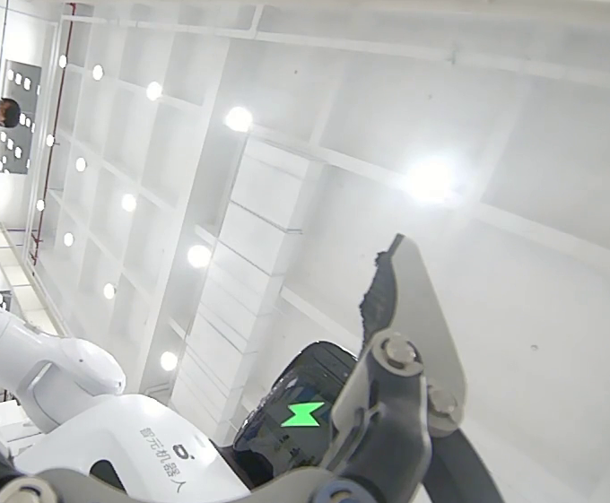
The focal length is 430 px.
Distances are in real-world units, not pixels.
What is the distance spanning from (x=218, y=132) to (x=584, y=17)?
3.982 m

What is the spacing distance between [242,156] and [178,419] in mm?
5578

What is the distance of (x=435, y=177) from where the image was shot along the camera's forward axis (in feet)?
15.747

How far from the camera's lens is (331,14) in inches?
204.60

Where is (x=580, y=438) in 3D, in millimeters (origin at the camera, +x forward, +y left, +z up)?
(4371, -2365, -1624)

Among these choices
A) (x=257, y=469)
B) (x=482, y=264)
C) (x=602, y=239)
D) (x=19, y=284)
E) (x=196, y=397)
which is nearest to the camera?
(x=257, y=469)

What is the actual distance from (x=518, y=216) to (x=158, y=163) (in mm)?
4741

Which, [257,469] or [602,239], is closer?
[257,469]

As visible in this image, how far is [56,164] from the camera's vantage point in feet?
25.690

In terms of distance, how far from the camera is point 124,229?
6.936 meters

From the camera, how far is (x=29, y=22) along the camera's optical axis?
6.950 m

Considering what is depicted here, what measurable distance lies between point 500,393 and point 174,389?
14.132 ft

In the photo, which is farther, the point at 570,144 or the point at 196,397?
the point at 196,397

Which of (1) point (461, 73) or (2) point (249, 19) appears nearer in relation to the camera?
(1) point (461, 73)

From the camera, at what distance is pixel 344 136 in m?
5.252

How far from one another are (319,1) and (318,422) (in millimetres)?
5597

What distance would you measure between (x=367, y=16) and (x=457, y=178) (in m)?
2.082

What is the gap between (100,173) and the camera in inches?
281.43

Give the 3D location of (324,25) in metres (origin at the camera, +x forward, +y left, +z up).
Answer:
(5.245, -0.255, 2.719)

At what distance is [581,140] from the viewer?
4.236m

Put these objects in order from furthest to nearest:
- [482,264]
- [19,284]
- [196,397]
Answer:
1. [19,284]
2. [196,397]
3. [482,264]

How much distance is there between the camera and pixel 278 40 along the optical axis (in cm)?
547.2

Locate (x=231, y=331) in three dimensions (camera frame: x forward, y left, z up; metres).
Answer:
(5.938, 0.984, -1.103)
